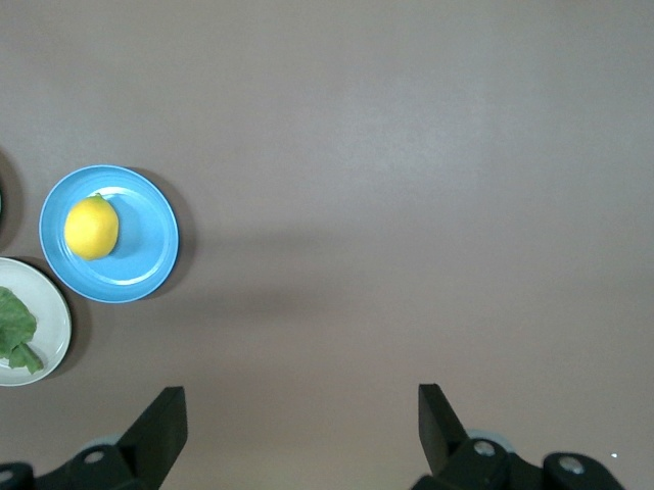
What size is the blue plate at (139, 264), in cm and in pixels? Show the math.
Physical span: about 19.7 cm
Edges: (58, 183), (160, 285)
Span in pixels = sqrt((160 - 58)^2 + (285 - 183)^2) = 144 px
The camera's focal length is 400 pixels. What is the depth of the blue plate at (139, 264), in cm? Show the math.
Depth = focal length * physical span / span in pixels = 400 * 19.7 / 144 = 54.7 cm
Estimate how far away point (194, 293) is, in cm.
59.3
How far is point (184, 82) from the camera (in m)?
0.547
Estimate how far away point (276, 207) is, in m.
0.571
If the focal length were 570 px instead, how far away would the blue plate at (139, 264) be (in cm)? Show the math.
Depth = focal length * physical span / span in pixels = 570 * 19.7 / 144 = 78.0 cm
